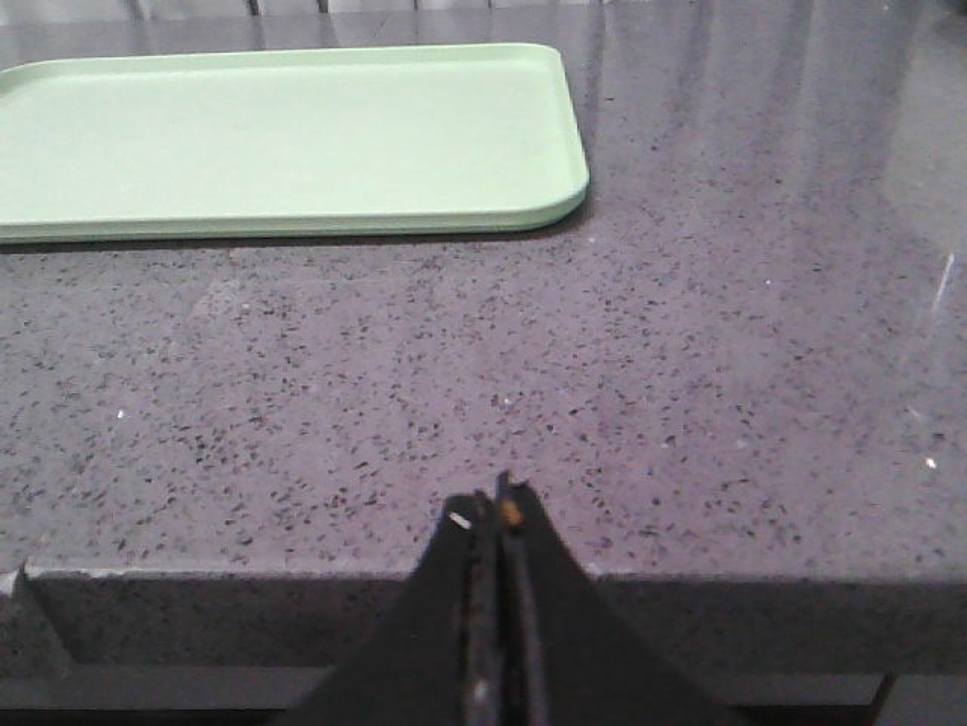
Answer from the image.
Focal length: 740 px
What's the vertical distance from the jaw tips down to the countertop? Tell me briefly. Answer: The tool tip's height over the countertop is 4.6 cm.
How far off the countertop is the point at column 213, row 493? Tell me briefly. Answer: Relative to the countertop, the height of the point at column 213, row 493 is 0.0 cm.
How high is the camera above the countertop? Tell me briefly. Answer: The camera is 13.9 cm above the countertop.
